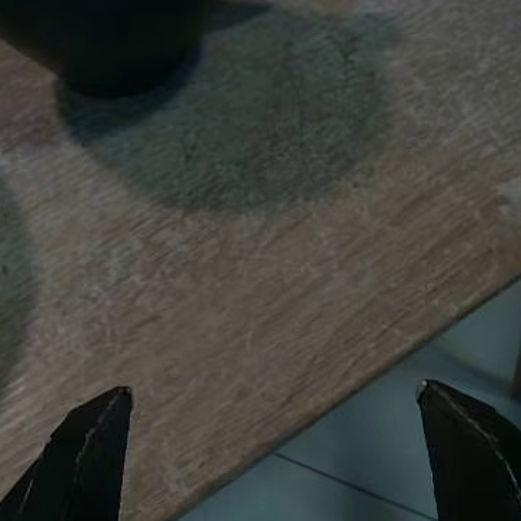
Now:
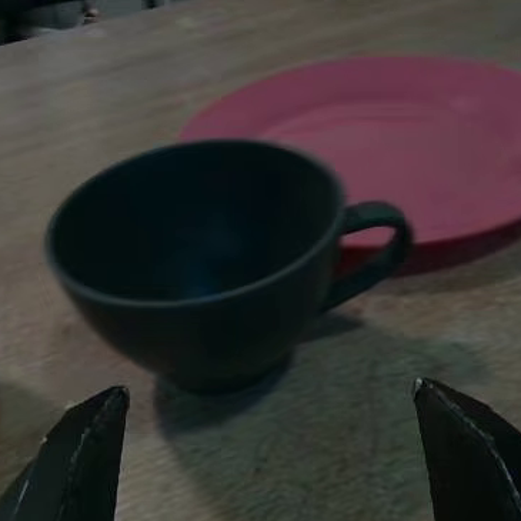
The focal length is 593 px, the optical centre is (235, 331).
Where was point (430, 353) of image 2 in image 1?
[343, 26]
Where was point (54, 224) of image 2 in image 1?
out of view
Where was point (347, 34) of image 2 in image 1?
out of view
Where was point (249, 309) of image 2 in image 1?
out of view
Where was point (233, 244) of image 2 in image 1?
out of view
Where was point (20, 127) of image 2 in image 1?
out of view
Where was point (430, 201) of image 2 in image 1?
out of view
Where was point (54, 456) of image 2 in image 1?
on the gripper
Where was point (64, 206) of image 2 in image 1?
out of view
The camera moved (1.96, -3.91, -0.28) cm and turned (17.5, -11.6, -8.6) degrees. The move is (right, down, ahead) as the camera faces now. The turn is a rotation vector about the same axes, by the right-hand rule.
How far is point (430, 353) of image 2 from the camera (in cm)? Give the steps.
Same point in image 1: (343, 26)
Lens distortion: small
With the camera's turn undone = (343, 26) rotated by (-17.5, 11.6, 8.6) degrees = (487, 245)
Parallax in y = 245 − 353 = -108 px
Pixels from centre = 245 − 331 = -86 px
Depth = (focal length × move down − pixels from centre × move ahead) / parallax = (593 × (-3.91) − (-86) × (-0.28)) / (-108) = (-2318.63 − 24.08) / (-108) = -2342.71 / (-108) = 21.7 cm
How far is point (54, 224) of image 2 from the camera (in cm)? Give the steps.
Same point in image 1: out of view, so can't triangulate
Estimated depth ≈ 19.0 cm
